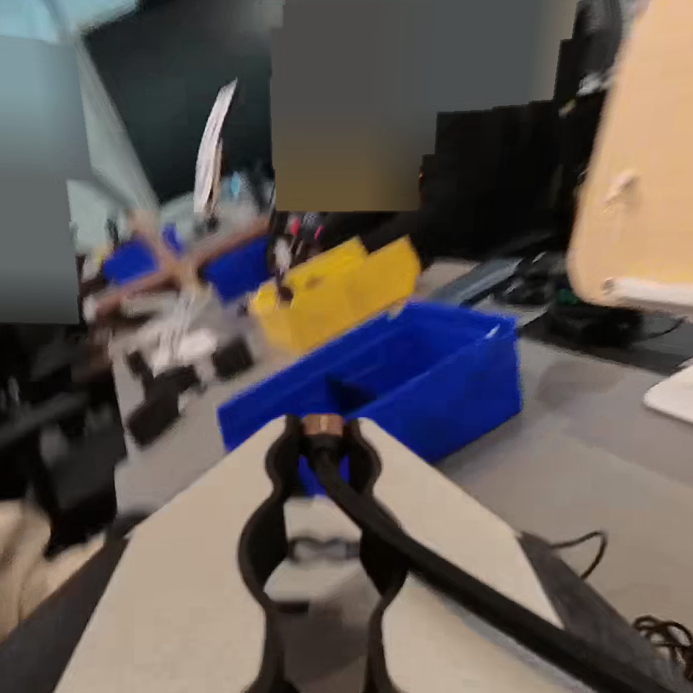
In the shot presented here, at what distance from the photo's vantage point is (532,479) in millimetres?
522

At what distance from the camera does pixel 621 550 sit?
0.409 metres

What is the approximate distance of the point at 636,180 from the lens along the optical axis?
52.7 centimetres

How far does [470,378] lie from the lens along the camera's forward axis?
589 mm

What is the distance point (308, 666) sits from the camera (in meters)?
0.403

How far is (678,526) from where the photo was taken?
0.411 meters

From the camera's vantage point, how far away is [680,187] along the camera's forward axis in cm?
48.8

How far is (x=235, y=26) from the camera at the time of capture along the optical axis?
13.077 ft

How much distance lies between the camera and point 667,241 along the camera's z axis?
19.26 inches
